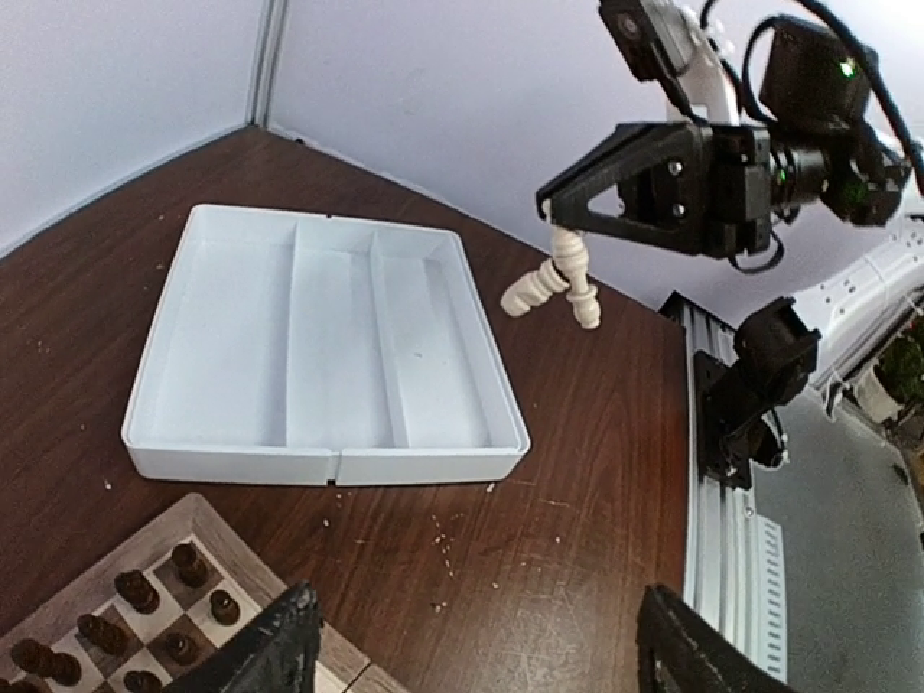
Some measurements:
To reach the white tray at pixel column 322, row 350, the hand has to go left.
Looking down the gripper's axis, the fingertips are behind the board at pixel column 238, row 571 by 9.8 centimetres.
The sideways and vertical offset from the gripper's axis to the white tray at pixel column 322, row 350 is 12.9 centimetres to the left and 6.4 centimetres down.
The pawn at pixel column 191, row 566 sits 18.5 centimetres from the gripper's fingertips.
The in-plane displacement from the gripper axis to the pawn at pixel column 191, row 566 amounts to 14.4 centimetres to the left and 8.9 centimetres down.
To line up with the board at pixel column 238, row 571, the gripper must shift left.
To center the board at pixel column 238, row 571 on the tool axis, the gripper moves 13.3 centimetres to the left and 11.4 centimetres down.
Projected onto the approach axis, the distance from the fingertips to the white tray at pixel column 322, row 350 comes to 29.1 centimetres.
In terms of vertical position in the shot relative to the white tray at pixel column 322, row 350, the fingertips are further down.
